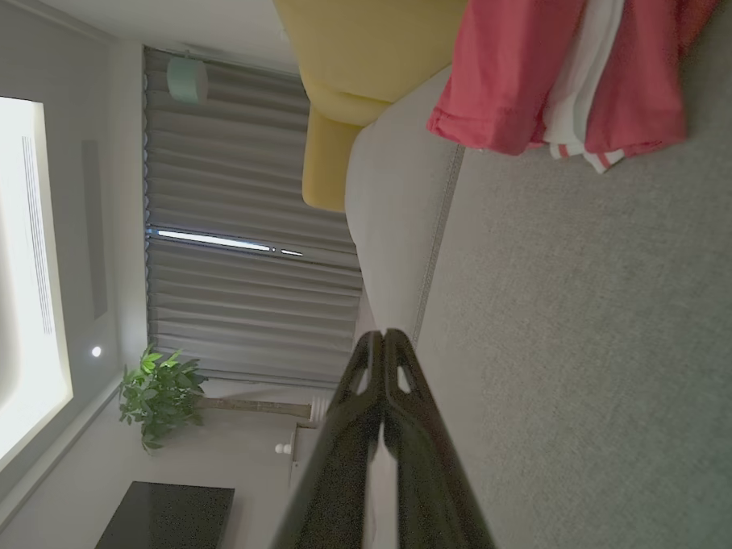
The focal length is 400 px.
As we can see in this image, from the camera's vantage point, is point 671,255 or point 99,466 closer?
point 671,255

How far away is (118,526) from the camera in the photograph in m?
2.348

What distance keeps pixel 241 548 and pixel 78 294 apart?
238.6 cm

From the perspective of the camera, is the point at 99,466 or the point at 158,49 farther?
the point at 158,49

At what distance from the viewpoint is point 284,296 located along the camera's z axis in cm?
397.2

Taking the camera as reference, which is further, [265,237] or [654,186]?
[265,237]

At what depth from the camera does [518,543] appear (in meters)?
0.186

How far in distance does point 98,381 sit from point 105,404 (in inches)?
10.07

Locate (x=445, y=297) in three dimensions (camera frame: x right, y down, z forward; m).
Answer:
(0.072, 0.021, 0.356)

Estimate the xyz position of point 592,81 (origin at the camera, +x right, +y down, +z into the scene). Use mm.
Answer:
(87, -74, 155)

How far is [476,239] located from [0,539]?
3415 mm

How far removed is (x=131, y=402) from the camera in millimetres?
3210

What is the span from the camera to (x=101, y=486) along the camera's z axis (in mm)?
2701

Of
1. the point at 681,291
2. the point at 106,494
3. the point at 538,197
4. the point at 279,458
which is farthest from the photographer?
the point at 279,458

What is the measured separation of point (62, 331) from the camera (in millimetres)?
3057

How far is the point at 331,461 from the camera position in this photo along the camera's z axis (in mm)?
65

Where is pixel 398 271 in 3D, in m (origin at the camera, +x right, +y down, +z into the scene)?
(0.056, -0.005, 0.685)

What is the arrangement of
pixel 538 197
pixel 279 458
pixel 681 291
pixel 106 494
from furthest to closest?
pixel 279 458 → pixel 106 494 → pixel 538 197 → pixel 681 291

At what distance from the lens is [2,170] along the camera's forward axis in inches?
99.26

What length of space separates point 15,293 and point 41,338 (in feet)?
1.427

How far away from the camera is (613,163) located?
17.1cm

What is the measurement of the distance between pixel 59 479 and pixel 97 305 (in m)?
1.464

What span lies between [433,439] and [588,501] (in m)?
0.132
